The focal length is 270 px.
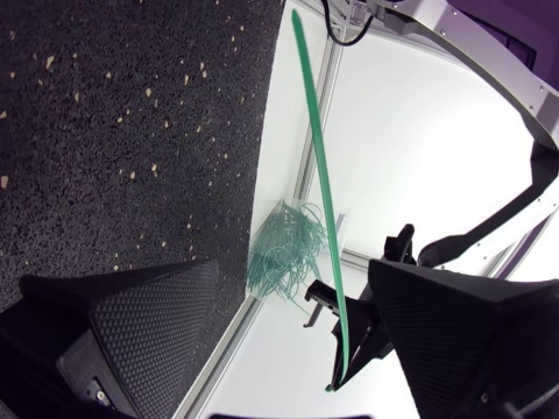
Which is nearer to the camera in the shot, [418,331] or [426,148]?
[418,331]

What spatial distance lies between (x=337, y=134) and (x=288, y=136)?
23.5 cm

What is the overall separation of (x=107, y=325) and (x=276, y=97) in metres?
0.395

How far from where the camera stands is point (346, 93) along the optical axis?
63.5 centimetres

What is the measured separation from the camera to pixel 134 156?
0.510 ft

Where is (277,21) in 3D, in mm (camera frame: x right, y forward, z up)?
(-6, 256, 222)

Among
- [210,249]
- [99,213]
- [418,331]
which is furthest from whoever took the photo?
[210,249]

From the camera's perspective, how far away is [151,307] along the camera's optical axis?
67 mm

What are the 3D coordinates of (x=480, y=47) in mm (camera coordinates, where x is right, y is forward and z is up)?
(186, 158, 151)

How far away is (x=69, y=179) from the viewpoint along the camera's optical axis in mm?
110

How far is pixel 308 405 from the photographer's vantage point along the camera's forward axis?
1.651 ft

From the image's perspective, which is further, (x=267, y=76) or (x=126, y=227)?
(x=267, y=76)

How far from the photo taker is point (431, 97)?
551 millimetres

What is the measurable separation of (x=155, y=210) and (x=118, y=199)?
0.045 metres

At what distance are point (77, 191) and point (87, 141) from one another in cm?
2.9

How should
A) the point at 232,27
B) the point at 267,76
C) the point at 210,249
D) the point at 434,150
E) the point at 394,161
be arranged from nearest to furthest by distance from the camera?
the point at 232,27
the point at 267,76
the point at 210,249
the point at 434,150
the point at 394,161

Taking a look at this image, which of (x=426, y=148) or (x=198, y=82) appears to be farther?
(x=426, y=148)

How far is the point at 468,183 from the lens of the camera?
62.2 cm

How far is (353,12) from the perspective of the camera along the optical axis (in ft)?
1.516

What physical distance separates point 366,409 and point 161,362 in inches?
26.17

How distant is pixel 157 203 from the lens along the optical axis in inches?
7.77

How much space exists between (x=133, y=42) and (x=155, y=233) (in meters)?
0.150

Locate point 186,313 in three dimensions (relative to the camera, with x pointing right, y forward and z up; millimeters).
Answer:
(-35, 90, -39)
